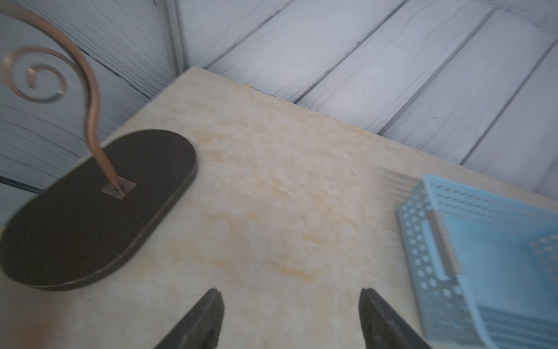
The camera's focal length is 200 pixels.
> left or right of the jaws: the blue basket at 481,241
Right.
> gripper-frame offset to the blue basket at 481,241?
Right 35.4 cm, down 15.9 cm, forward 20.4 cm.
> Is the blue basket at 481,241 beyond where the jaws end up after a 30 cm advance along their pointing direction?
Nope.
